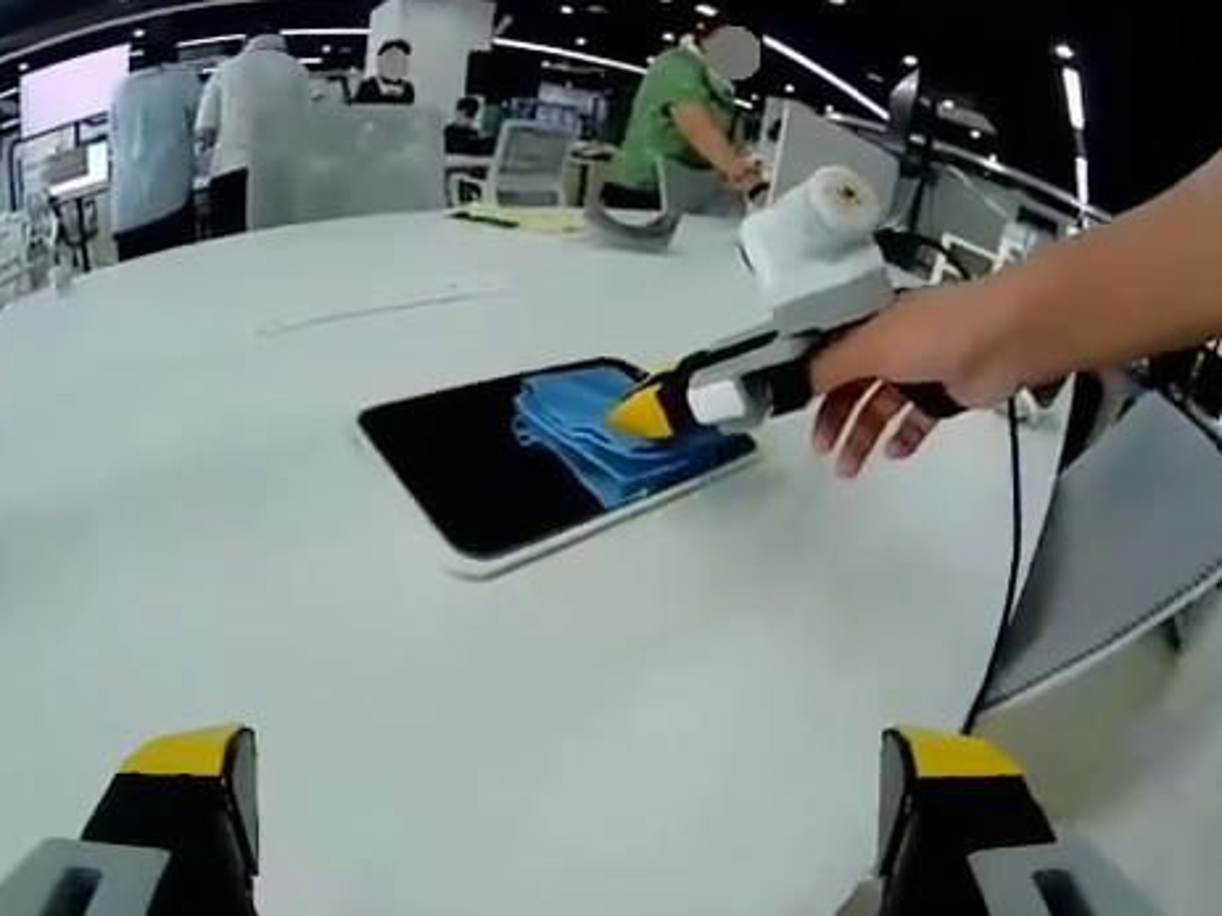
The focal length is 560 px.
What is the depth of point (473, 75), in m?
3.707
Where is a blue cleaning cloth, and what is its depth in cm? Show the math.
Location: (563, 410)
Opposite edges: (524, 383), (680, 481)
Apparent span = √((680 - 524)² + (481 - 383)²) = 184 px
Real span ≈ 12.1 cm
Depth = focal length × real span / apparent span = 560 × 12.1 / 184 = 36.8 cm
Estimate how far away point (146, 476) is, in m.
0.288
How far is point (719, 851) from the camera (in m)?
0.158
